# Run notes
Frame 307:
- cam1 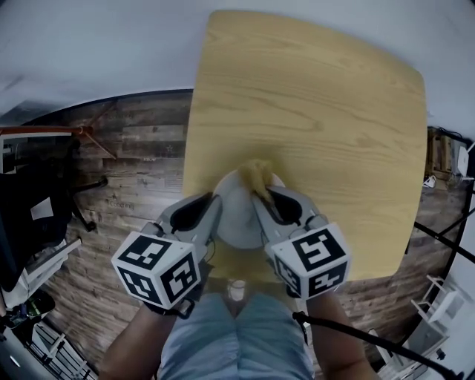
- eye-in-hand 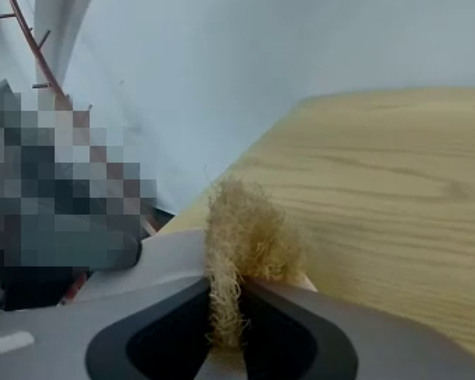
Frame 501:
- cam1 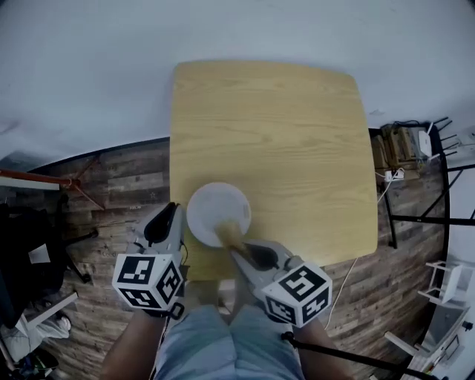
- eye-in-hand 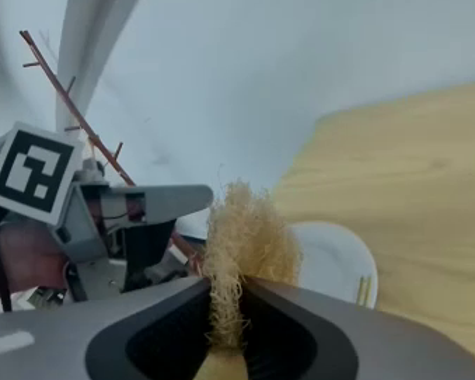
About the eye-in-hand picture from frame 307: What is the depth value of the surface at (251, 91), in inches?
The distance from the camera to the surface at (251, 91) is 17.5 inches.
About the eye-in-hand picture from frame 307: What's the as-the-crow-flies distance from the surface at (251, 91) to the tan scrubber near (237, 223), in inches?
Measured point to point, the surface at (251, 91) and the tan scrubber near (237, 223) are 16.1 inches apart.
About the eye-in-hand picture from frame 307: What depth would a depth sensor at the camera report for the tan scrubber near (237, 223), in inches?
The camera is separated from the tan scrubber near (237, 223) by 4.5 inches.
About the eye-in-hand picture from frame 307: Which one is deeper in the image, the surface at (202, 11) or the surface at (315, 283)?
Of the surface at (315, 283) and the surface at (202, 11), the one sitting further away is the surface at (202, 11).
